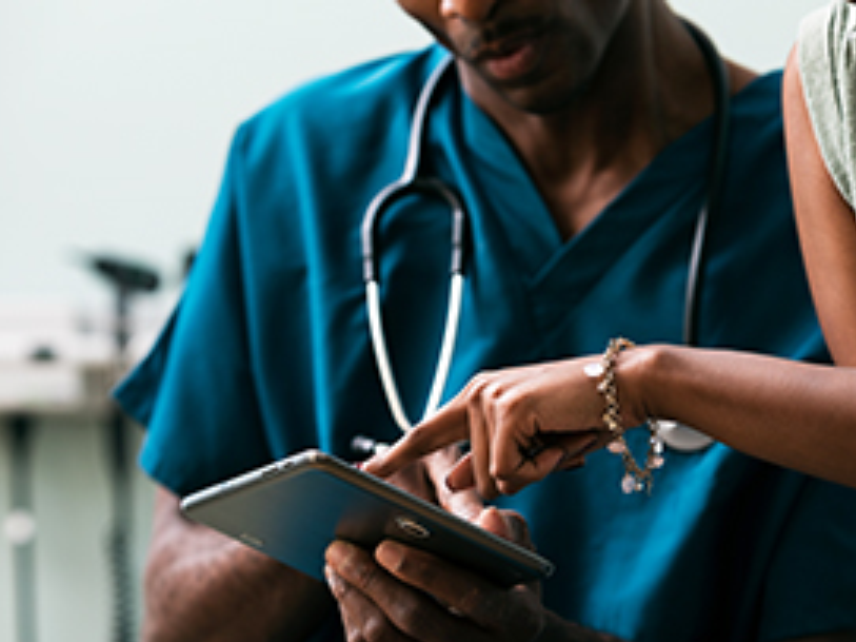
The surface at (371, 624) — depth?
1153mm
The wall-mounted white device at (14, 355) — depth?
1914mm
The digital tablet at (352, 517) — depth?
1080mm
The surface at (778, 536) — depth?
1358mm
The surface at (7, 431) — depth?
1964mm
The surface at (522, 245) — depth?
1386mm
